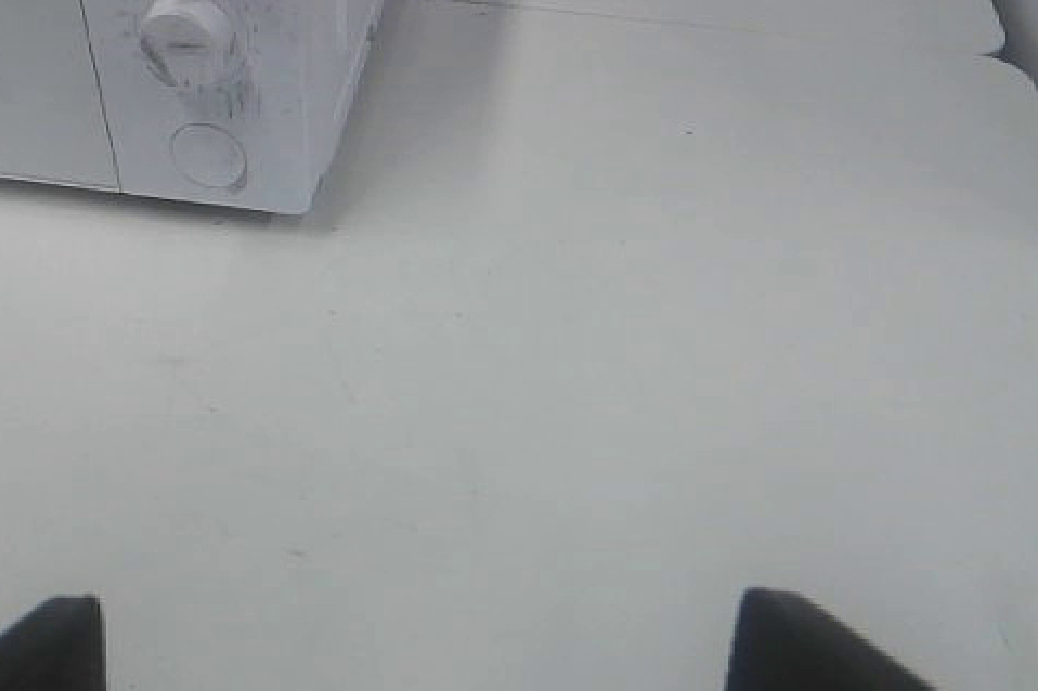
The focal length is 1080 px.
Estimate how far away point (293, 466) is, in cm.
44.1
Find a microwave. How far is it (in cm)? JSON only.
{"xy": [146, 53], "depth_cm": 44.5}
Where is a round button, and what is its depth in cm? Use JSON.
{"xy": [209, 154], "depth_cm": 50.0}
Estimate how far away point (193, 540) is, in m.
0.417
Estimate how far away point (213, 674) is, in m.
0.381
